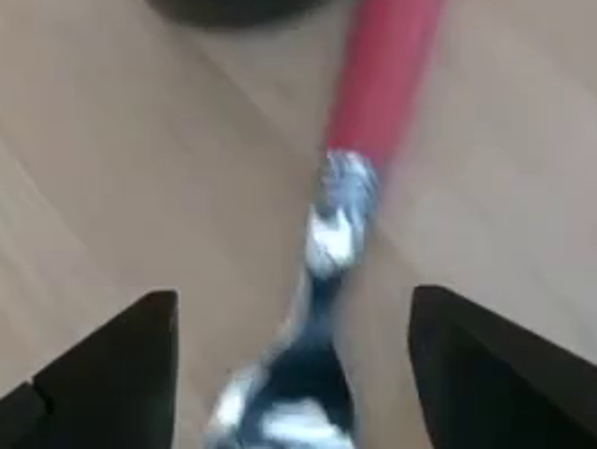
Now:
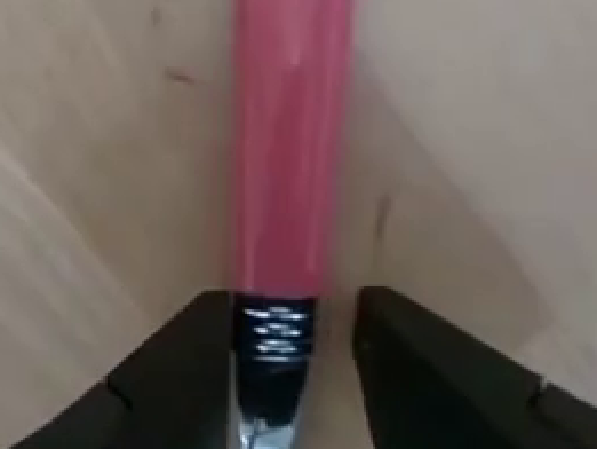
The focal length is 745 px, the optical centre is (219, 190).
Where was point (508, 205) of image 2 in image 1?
out of view
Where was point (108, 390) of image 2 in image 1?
on the gripper
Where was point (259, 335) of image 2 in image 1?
moved
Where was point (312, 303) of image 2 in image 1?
moved
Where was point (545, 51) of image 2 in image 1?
out of view
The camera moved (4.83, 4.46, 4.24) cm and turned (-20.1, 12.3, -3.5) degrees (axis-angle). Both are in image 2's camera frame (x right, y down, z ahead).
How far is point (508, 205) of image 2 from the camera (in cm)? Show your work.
In image 1: out of view, so can't triangulate
Depth: about 10.6 cm
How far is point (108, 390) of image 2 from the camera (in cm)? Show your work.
In image 1: it moves with the camera, so can't triangulate
Depth: about 7.2 cm
